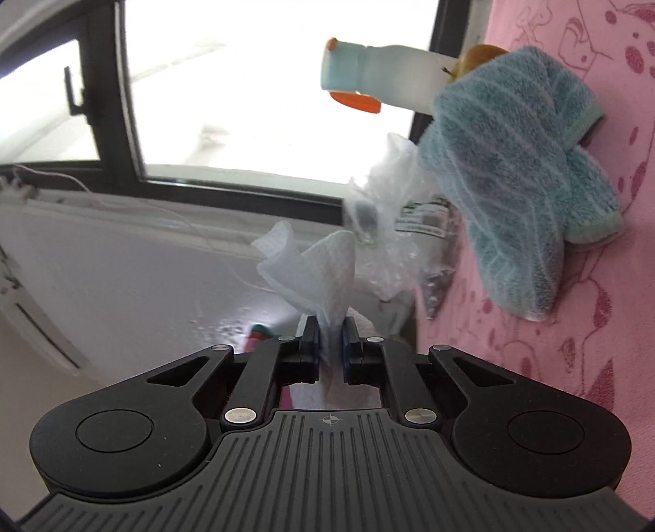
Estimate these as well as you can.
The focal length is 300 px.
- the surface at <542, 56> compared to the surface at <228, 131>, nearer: surface at <542, 56>
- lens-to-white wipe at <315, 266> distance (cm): 12.9
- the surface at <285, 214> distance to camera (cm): 61.5
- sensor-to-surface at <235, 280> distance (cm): 61.9
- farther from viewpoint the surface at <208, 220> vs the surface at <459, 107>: surface at <208, 220>
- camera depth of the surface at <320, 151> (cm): 53.1
